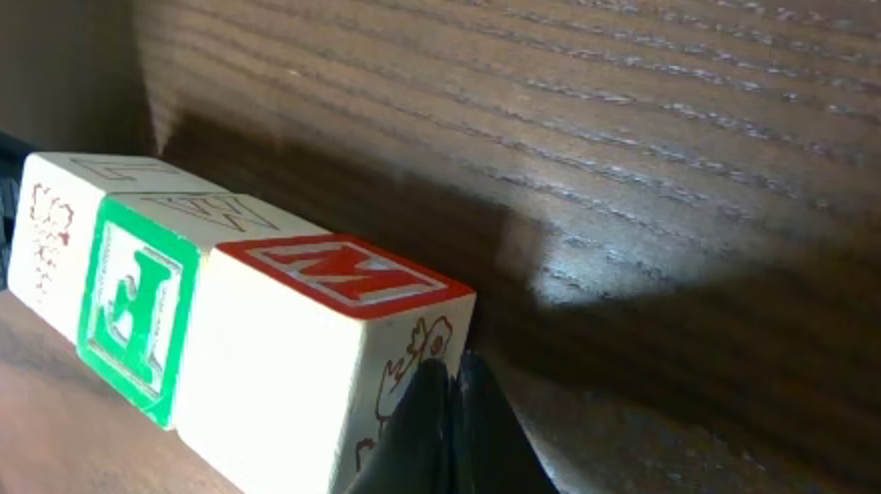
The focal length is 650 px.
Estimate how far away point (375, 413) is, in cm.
8.2
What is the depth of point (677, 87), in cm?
8.8
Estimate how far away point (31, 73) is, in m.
0.186
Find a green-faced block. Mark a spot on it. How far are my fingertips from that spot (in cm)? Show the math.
Where the fingertips would meet: pixel (437, 411), depth ≈ 9.5 cm
Green-faced block: pixel (145, 263), depth ≈ 9.8 cm
Ahead = object depth − fingertip depth = 9.8 − 9.5 = 0.3 cm
Right of the fingertips ≈ -4.4 cm
Down from the fingertips ≈ -2.1 cm
Straight-line distance = √(ahead² + right² + down²) = √(0.3² + (-4.4)² + (-2.1)²) = 4.9 cm
